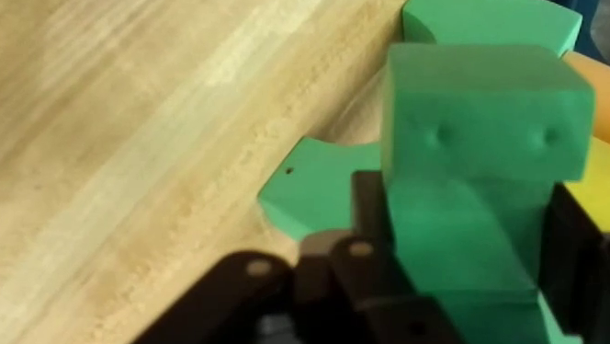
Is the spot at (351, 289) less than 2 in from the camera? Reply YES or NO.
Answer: NO
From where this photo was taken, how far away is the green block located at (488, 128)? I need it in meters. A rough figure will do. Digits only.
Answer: 0.14
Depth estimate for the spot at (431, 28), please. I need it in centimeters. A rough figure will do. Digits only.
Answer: 31
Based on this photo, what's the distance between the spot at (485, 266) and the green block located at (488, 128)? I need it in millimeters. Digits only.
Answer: 33
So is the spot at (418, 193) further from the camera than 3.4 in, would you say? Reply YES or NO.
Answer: YES
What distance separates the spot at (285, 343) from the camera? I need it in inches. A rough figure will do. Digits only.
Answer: 5
